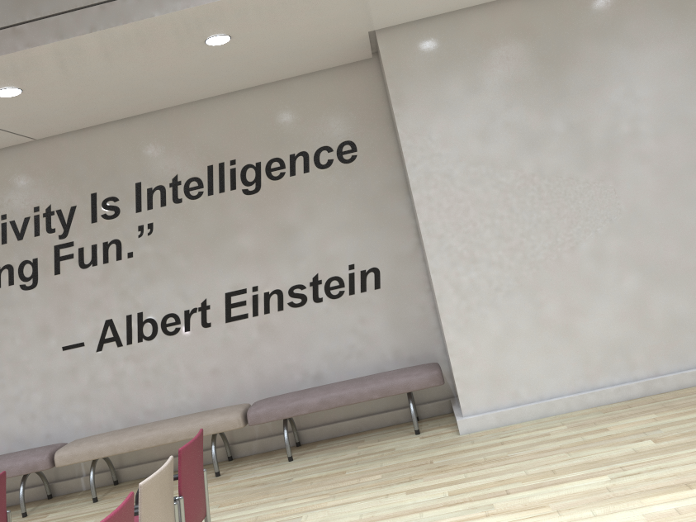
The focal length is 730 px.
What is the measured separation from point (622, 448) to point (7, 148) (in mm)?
6291

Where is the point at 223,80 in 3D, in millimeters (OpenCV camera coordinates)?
(-1136, -1645, 6672)

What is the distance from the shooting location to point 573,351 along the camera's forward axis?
20.2 feet

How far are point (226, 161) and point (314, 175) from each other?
34.6 inches

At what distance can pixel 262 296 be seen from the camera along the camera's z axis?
722 centimetres

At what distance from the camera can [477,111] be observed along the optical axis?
618cm

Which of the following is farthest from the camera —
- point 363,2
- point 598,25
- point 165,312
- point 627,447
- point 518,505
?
point 165,312

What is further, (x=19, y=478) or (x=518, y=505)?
(x=19, y=478)

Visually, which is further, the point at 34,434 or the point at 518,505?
the point at 34,434

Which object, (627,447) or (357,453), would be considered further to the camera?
(357,453)

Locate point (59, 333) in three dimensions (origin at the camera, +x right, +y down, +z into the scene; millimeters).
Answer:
(-2895, 723, 7385)

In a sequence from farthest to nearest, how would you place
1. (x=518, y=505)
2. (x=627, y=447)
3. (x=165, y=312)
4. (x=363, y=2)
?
(x=165, y=312) > (x=363, y=2) > (x=627, y=447) > (x=518, y=505)

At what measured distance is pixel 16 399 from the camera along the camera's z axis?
7435mm

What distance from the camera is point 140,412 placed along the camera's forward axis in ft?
24.1

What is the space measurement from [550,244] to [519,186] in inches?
22.0

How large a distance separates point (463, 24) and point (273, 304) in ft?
10.3

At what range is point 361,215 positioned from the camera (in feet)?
23.4

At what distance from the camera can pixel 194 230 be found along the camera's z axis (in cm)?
725

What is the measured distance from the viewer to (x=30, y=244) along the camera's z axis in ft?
24.2

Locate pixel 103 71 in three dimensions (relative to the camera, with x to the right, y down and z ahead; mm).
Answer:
(-1892, -1467, 5676)

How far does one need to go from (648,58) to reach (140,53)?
410 cm

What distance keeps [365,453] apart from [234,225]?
99.9 inches

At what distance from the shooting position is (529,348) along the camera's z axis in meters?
6.19
